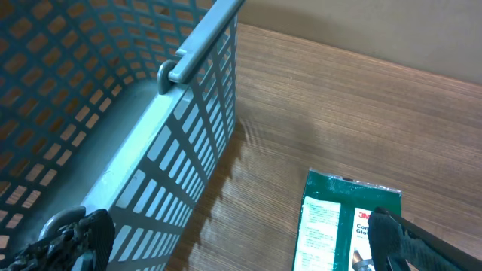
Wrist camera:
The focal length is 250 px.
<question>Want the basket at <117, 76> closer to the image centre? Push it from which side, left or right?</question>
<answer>Left</answer>
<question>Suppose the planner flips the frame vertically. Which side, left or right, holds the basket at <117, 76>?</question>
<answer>Left</answer>
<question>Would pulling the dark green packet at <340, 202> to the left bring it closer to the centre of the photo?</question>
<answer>Yes</answer>
